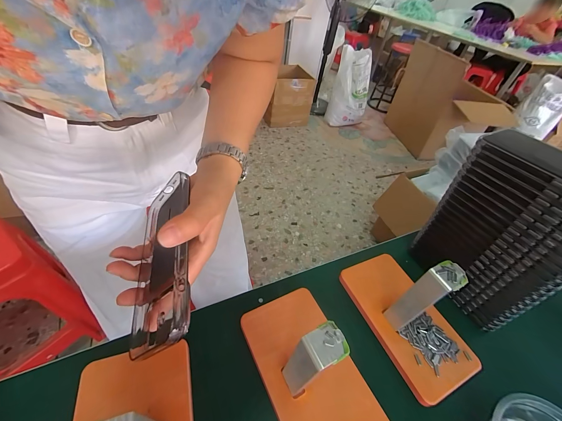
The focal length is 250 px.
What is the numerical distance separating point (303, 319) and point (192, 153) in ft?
1.056

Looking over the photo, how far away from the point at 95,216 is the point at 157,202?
247 millimetres

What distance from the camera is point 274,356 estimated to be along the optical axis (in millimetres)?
282

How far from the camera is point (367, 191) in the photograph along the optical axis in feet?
5.730

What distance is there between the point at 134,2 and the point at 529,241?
1.376 ft

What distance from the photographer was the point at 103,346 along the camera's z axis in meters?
0.269

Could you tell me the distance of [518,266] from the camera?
289mm

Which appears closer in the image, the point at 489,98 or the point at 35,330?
the point at 35,330

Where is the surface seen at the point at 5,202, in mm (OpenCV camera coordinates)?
(-1113, -31, 1014)

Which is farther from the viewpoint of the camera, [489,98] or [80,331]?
[489,98]

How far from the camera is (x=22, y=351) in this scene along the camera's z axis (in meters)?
0.702

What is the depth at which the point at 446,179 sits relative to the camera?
1.156 m

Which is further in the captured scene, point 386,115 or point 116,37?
point 386,115

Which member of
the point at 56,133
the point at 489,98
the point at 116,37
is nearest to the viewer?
the point at 116,37

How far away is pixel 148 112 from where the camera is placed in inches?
10.55

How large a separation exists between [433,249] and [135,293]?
39.2 centimetres

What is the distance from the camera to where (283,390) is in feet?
0.864

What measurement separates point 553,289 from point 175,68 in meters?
0.589

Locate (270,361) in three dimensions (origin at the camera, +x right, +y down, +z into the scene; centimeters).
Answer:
(-1.1, 16.8, 27.9)

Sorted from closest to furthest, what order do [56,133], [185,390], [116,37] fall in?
1. [116,37]
2. [185,390]
3. [56,133]

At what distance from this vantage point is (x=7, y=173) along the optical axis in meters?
0.363

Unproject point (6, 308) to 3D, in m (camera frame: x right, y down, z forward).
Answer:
(-0.747, 0.266, 0.685)

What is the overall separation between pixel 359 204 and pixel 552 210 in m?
1.412
